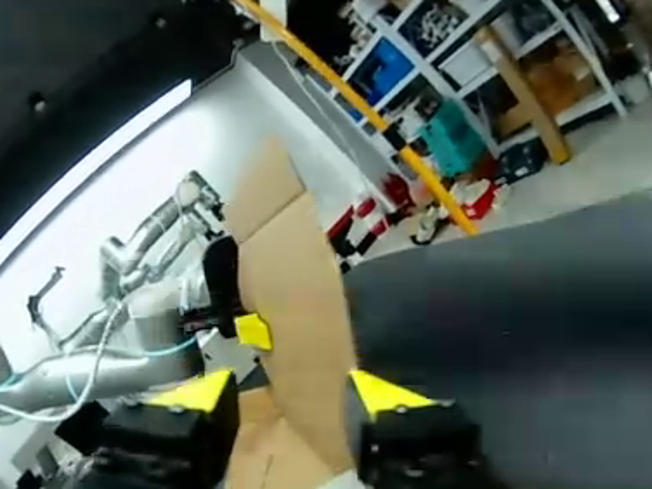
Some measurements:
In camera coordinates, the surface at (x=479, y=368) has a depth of 0.31m.
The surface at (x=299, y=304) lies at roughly 0.22m from the camera.
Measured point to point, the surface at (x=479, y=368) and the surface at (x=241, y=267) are 0.25m apart.
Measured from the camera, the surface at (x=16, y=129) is 2.25m away.
